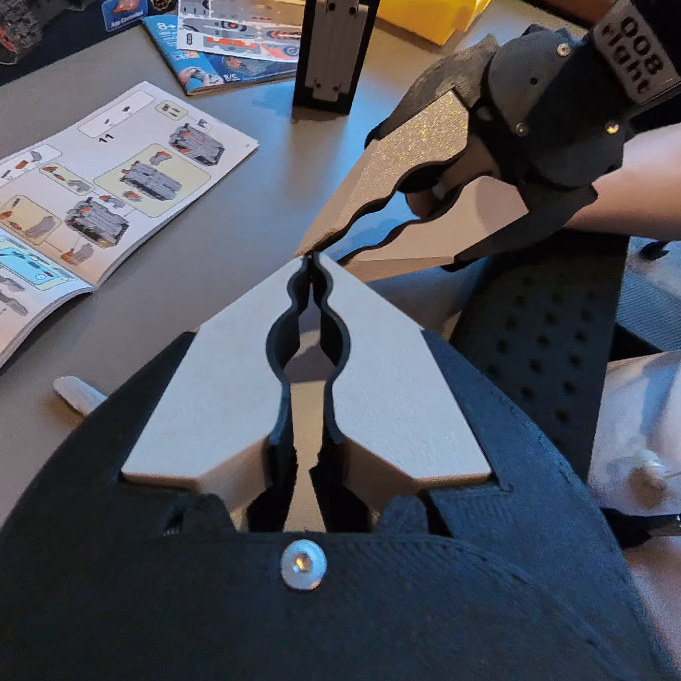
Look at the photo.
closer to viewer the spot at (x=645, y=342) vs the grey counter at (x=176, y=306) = grey counter at (x=176, y=306)
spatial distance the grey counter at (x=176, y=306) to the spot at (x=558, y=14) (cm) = 77.8
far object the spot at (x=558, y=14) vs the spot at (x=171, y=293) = spot at (x=558, y=14)
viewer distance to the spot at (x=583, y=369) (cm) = 27.5
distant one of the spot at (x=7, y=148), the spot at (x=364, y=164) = spot at (x=7, y=148)
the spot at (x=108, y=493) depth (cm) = 6.3
